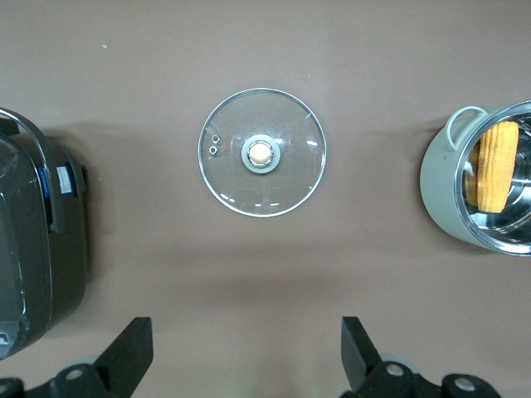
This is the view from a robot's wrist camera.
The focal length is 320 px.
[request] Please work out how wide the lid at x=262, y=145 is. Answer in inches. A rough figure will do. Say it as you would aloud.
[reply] nine inches
